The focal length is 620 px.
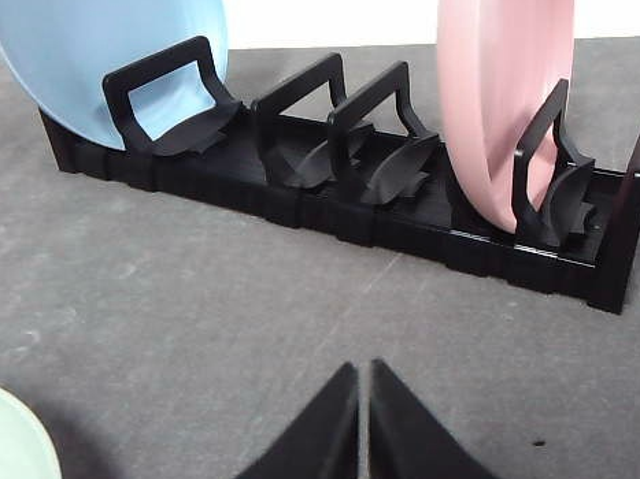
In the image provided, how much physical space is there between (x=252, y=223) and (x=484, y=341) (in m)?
0.17

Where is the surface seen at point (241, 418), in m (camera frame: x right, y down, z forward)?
(-0.033, 0.077, 0.270)

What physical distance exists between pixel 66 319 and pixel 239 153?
7.37 inches

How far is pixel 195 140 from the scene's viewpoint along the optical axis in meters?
0.47

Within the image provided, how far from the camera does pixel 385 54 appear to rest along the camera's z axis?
666 millimetres

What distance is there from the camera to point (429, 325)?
0.31 metres

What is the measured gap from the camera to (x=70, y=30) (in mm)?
437

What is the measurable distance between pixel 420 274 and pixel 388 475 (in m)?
0.26

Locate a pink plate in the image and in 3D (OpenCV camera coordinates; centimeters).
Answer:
[507, 59], at (11.3, -10.9, 36.6)

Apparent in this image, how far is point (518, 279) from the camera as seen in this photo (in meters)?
0.33

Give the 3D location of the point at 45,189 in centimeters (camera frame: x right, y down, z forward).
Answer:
(-19.5, -3.6, 45.9)

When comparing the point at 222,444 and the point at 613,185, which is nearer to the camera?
the point at 222,444

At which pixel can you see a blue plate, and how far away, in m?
(96, 22), 0.454 m

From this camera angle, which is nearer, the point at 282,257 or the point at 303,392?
the point at 303,392

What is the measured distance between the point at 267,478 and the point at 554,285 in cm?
26.8

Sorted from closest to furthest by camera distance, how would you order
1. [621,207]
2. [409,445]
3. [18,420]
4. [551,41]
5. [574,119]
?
[409,445]
[18,420]
[621,207]
[551,41]
[574,119]

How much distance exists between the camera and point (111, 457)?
260 mm

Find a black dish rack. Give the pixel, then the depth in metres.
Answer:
(363,181), 0.371 metres

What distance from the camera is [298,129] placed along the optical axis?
0.48 metres

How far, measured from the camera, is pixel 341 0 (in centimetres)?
67.0
